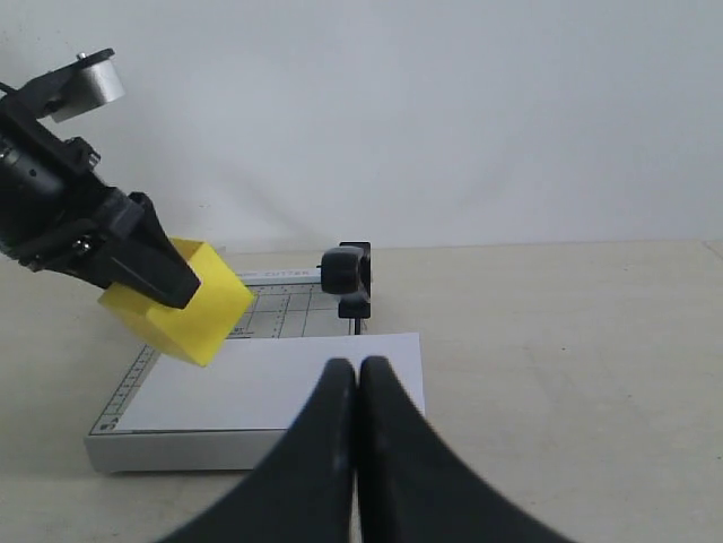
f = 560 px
In three-dimensional space, how far apart are the surface at (595, 266) and the surface at (55, 104)?
A) 545 millimetres
B) 1051 millimetres
C) 2026 millimetres
A
Could you figure out which of the surface at (397, 471) and the surface at (595, 266) is farther away?
A) the surface at (595, 266)
B) the surface at (397, 471)
A
At what distance from the camera does the surface at (273, 525) appear?
A) 146 millimetres
B) 95 millimetres
C) 61 millimetres
C
Would you say the surface at (297, 434) sits under 200 millimetres away from the camera?
A) No
B) Yes
B
Is the separation between the surface at (55, 104) and the camera under 100 millimetres?
A) Yes
B) No
B
Need depth of the surface at (583, 28) from the camera.
A) 315 millimetres
B) 574 millimetres
B
please estimate depth for the surface at (53, 347)
A) 1575 millimetres
B) 927 millimetres
C) 2675 millimetres
D) 546 millimetres
D
